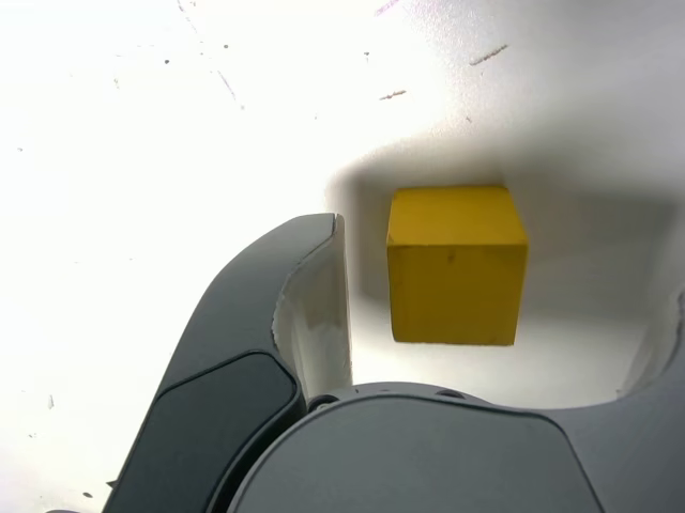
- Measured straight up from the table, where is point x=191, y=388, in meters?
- 0.104 metres
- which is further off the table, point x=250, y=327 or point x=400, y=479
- Point x=400, y=479
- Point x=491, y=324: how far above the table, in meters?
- 0.039 metres
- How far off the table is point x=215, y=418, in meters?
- 0.109 metres
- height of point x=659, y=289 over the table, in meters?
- 0.000 metres
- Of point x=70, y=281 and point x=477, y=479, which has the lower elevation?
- Point x=70, y=281
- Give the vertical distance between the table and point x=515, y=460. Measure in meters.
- 0.113 metres
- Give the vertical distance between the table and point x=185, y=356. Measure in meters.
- 0.097 metres
